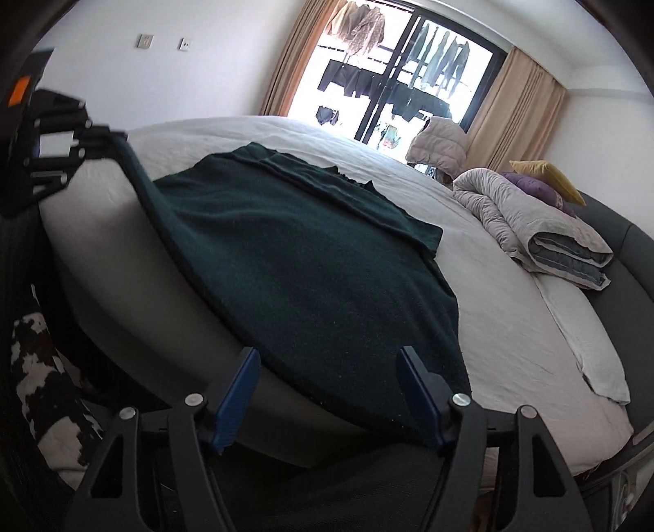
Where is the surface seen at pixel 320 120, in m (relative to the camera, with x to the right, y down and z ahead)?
(-0.121, -2.516, 3.260)

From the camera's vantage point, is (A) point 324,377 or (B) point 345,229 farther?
(B) point 345,229

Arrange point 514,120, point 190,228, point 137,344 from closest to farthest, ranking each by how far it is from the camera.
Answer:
1. point 137,344
2. point 190,228
3. point 514,120

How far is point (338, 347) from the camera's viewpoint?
0.21m

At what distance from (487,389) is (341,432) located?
0.696 ft

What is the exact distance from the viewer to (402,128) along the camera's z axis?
3.05 metres

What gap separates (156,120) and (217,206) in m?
1.54

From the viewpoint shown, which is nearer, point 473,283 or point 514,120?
point 473,283

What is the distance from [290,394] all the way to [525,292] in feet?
2.61

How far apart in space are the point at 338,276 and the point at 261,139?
2.033 feet

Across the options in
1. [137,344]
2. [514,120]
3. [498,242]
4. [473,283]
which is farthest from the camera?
[514,120]

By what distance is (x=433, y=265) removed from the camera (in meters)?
0.41

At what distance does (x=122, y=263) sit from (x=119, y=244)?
0.107 feet

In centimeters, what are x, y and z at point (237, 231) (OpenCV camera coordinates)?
(-10.3, -5.9, 26.6)

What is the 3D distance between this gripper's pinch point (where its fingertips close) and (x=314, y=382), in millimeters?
63

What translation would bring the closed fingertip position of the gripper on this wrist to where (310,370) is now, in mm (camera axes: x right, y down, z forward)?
(-15, 30, 56)

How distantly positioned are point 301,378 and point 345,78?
4.08 metres

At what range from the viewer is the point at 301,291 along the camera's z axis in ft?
0.80

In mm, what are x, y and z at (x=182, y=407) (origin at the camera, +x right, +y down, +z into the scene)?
(-47, 40, 64)

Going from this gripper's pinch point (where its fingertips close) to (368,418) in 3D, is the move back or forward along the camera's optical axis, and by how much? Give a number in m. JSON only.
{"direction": "forward", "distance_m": 0.041}

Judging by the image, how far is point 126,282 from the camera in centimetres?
17.5

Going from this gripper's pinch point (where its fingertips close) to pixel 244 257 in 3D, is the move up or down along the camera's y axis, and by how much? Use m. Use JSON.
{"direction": "up", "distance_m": 0.064}

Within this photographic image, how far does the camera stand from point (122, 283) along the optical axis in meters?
0.17

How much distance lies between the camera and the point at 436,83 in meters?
2.13

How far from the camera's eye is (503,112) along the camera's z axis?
1561 millimetres

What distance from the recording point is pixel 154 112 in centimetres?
99.2

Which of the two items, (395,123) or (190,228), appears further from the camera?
(395,123)
